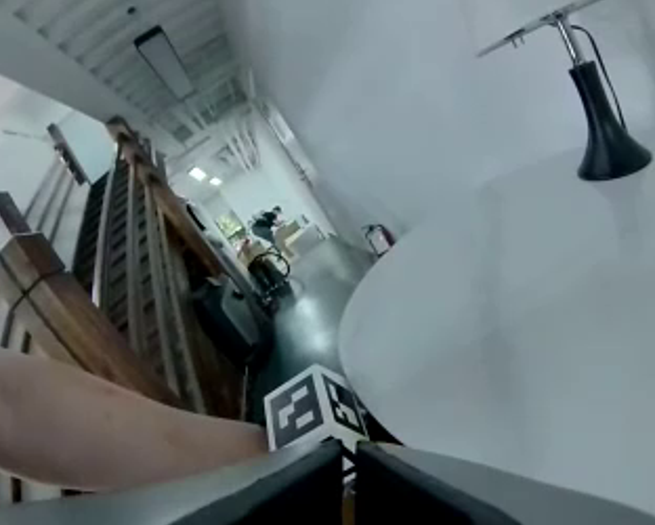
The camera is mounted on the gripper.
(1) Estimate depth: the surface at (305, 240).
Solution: 424.2 centimetres.
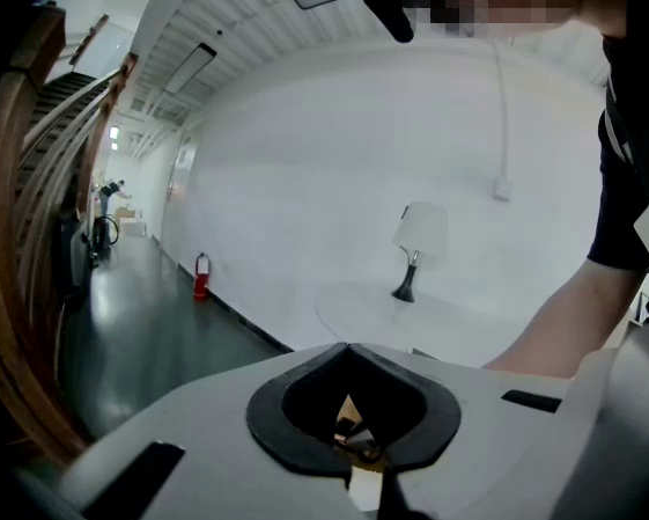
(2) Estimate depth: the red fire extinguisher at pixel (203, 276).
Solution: 152.3 centimetres.
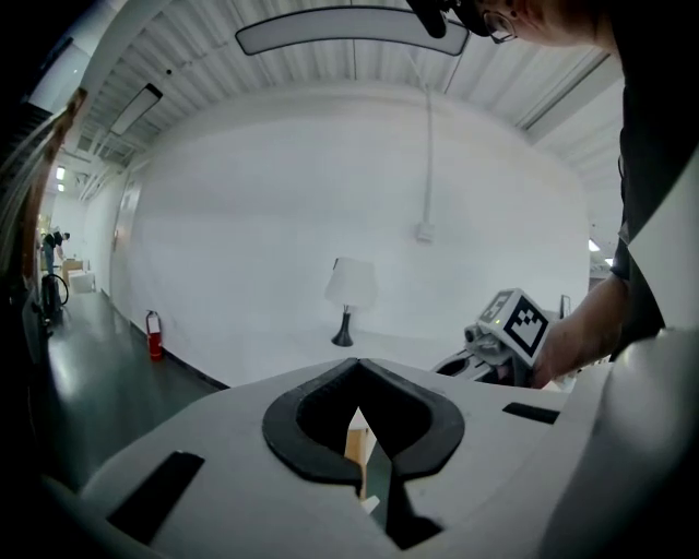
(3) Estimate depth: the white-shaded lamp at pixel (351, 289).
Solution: 59.4 centimetres.
